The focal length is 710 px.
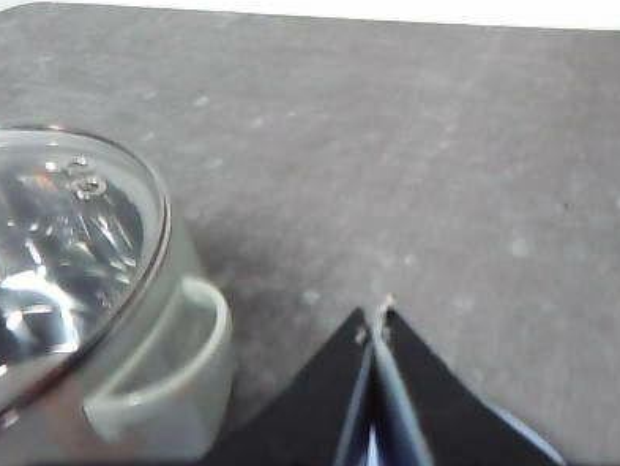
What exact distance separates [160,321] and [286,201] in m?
0.26

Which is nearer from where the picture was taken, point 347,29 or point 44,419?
point 44,419

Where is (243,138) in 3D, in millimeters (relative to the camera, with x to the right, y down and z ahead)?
(-59, -85, 643)

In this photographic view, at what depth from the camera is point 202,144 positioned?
0.65 m

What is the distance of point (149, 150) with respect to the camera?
65.4 centimetres

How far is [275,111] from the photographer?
26.44 inches

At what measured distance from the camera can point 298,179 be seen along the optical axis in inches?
22.89

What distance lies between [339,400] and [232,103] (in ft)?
2.05

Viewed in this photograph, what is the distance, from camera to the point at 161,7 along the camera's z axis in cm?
92.8

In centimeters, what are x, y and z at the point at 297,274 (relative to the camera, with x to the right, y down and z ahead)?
(-0.9, 2.8, 49.6)

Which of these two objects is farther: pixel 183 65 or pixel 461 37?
pixel 183 65

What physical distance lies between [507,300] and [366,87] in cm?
30.6

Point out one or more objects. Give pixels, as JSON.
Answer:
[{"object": "plate", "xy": [534, 435]}]

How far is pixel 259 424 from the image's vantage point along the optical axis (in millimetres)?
90

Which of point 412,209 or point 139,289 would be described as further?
point 412,209

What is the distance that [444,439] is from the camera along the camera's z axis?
0.276 ft

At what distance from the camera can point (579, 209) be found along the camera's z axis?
1.618 feet

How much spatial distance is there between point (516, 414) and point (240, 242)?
0.24 meters
